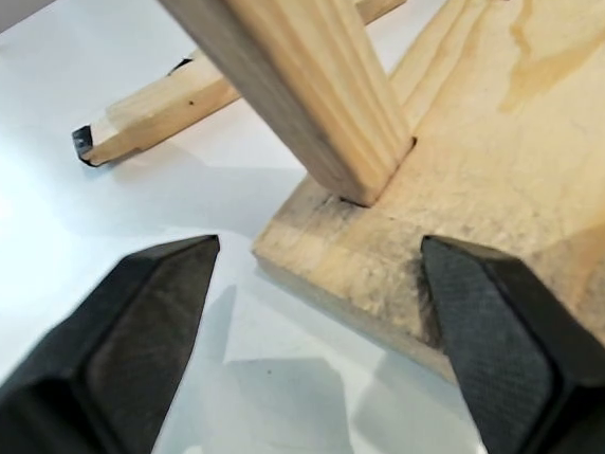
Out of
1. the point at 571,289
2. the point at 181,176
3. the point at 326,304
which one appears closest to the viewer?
the point at 571,289

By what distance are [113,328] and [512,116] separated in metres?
0.136

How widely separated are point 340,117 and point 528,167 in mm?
65

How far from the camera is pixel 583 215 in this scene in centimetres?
8.9

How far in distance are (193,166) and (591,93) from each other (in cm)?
18.0

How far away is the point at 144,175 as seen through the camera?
7.48 inches

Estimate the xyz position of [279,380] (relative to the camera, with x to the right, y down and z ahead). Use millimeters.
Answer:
(-8, 53, 109)

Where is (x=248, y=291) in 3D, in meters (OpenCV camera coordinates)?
(-0.022, 0.026, 0.130)

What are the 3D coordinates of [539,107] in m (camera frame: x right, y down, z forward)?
(0.085, -0.043, 0.114)

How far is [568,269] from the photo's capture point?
8.3 centimetres

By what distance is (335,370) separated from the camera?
4.18 inches

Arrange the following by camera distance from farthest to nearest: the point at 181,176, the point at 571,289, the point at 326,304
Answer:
1. the point at 181,176
2. the point at 326,304
3. the point at 571,289

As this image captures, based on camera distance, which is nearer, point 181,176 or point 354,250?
point 354,250

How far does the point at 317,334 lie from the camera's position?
11.4cm

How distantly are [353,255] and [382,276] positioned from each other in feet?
0.038

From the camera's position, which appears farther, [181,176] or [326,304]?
[181,176]

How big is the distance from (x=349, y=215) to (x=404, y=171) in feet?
0.085

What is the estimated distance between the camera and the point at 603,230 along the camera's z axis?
0.281 feet

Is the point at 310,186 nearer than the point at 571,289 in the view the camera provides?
No

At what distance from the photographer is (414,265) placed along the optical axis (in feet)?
0.316

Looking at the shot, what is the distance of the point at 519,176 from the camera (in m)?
0.101

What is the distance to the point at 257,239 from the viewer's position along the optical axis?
11.9 centimetres

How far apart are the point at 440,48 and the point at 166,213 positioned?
0.508ft
